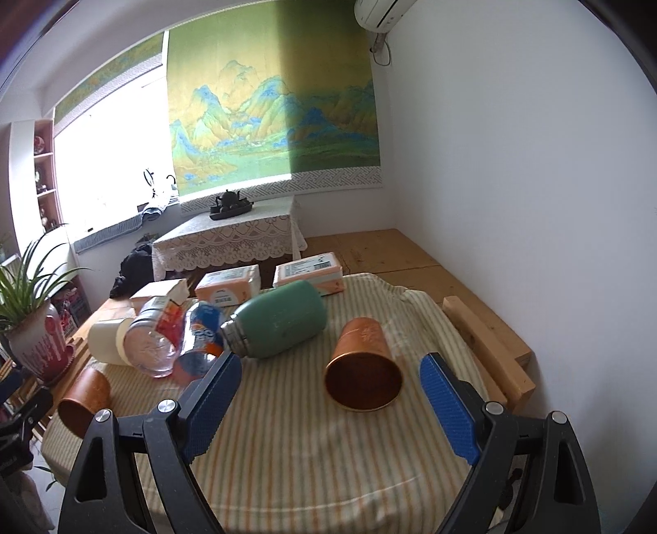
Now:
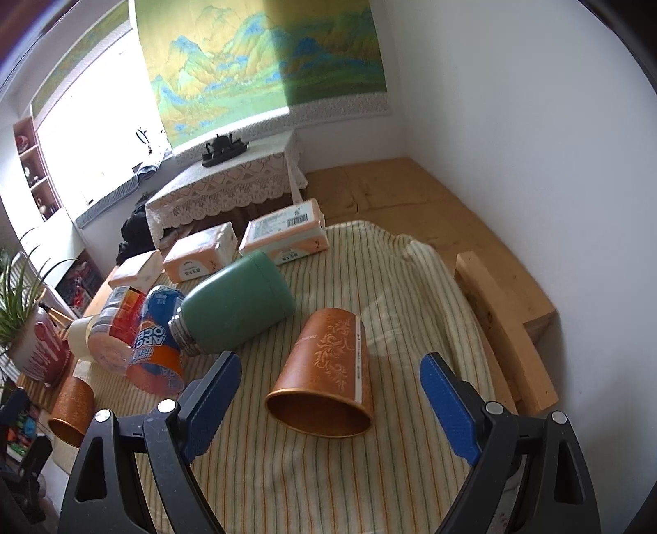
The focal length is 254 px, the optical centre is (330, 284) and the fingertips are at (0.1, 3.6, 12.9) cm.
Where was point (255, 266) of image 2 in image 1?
[302, 289]
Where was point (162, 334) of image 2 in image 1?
[213, 335]
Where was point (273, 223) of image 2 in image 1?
[301, 266]
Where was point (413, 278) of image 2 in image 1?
[411, 313]
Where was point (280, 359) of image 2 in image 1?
[315, 361]
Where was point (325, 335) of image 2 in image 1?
[365, 328]
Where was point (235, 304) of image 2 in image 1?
[285, 314]
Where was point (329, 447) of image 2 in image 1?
[367, 417]
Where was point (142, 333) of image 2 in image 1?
[193, 332]
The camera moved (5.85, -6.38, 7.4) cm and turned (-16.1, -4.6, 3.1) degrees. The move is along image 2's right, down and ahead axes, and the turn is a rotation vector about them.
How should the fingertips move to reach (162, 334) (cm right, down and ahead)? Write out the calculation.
Match in image 1: (213, 335)
Lens distortion: too large to triangulate
Estimated depth ≈ 21.9 cm
Right of the camera ≈ -17.4 cm
Down from the camera ≈ 5.1 cm
Offset = (right, down, depth) − fingertips = (-17.4, 5.1, 21.9) − (0.1, 3.6, 12.9) = (-17.5, 1.5, 9.0) cm
Between the fingers? no
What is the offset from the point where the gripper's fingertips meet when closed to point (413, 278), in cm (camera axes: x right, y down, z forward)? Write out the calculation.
Match in image 1: (411, 313)
Lens distortion: small
Without the rotation = (411, 313) rotated by (16.1, 4.6, -3.1) degrees = (435, 236)
Disparity in y = 236 − 278 = -42 px
Pixels from centre = 236 − 284 = -48 px
Depth = (focal length × move down − pixels from centre × move ahead) ÷ disparity = (254 × (-6.38) − (-48) × 7.4) ÷ (-42) = (-1620.52 − (-355.2)) ÷ (-42) = -1265.32 ÷ (-42) = 30.1 cm
Right of the camera ≈ 10.3 cm
Down from the camera ≈ -0.8 cm
Offset = (right, down, depth) − fingertips = (10.3, -0.8, 30.1) − (0.1, 3.6, 12.9) = (10.2, -4.4, 17.2) cm
Between the fingers? no
